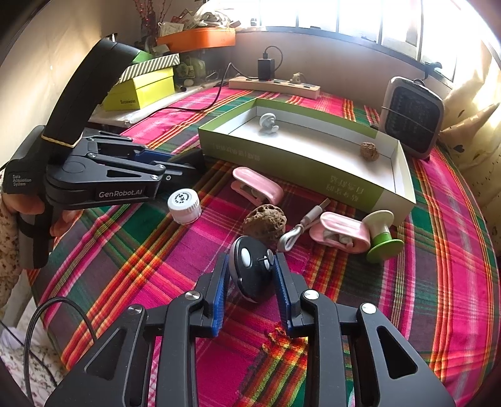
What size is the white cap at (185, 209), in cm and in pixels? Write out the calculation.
Real span ~ 3.1 cm
Edge pixels: (179, 189), (190, 223)
Span in the image = sqrt((190 - 179)**2 + (223 - 189)**2) = 36 px
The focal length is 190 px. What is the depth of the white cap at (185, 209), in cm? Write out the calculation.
Depth = focal length * real span / span in the image = 190 * 3.1 / 36 = 16.4 cm
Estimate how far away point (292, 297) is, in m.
0.08
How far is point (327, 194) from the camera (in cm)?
17.5
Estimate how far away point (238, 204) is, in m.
0.18
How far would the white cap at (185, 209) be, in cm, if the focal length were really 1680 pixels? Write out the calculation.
Depth = focal length * real span / span in the image = 1680 * 3.1 / 36 = 144.7 cm
